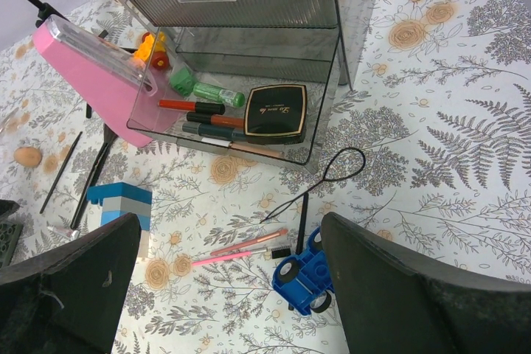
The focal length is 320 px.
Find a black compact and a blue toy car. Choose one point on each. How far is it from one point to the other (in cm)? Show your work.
Black compact: at (277, 101), depth ≈ 34.1 cm
Blue toy car: at (301, 278), depth ≈ 32.3 cm
Difference across the image ≈ 18.5 cm
Depth difference = 34.1 - 32.3 = 1.8 cm
Total distance = sqrt(difference across the image^2 + depth difference^2) = sqrt(18.5^2 + 1.8^2) = 18.6 cm
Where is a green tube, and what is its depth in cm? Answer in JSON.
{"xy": [208, 91], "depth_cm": 39.2}
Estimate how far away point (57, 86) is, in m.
0.652
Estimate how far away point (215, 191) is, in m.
0.435
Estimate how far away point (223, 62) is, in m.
0.437
